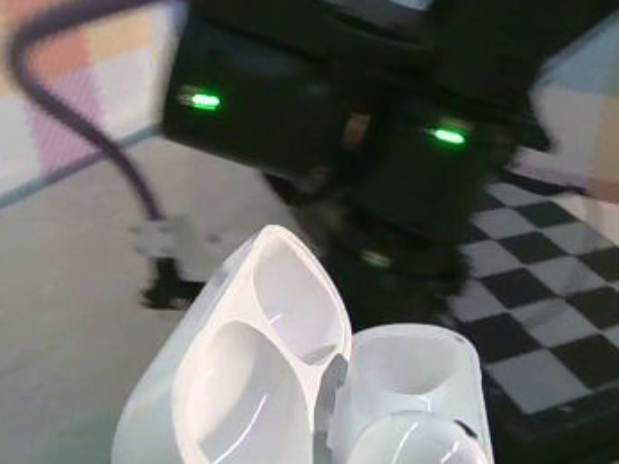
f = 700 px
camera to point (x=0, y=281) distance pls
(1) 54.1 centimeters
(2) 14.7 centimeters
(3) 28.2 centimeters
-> 1
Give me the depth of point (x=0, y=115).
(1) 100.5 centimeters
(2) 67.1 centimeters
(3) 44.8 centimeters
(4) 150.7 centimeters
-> 2
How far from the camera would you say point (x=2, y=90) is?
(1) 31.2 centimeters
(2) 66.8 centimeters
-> 2
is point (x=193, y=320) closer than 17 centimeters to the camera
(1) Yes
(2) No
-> 1
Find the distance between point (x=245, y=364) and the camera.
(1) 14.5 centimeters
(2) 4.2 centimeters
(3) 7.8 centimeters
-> 3
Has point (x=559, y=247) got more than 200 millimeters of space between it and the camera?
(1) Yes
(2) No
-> 1
